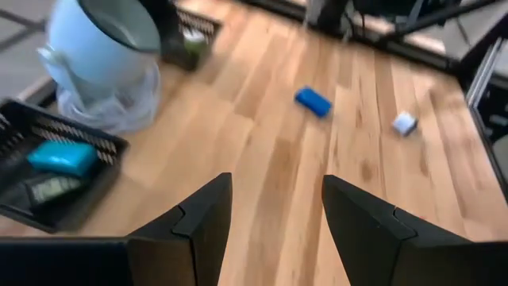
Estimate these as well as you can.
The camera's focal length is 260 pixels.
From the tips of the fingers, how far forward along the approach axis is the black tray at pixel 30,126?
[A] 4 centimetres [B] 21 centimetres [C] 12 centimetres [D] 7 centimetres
[B] 21 centimetres

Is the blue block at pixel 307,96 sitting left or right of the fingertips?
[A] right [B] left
[A] right

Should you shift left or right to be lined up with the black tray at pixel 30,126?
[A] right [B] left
[B] left

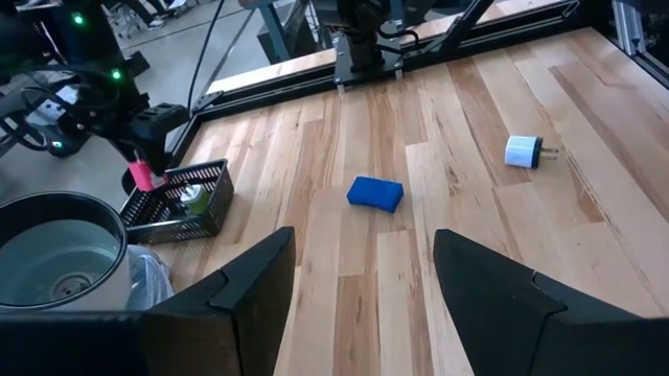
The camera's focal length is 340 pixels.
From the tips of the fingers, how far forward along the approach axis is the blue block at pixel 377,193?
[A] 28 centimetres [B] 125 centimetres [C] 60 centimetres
[A] 28 centimetres

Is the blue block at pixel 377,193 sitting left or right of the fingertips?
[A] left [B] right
[B] right

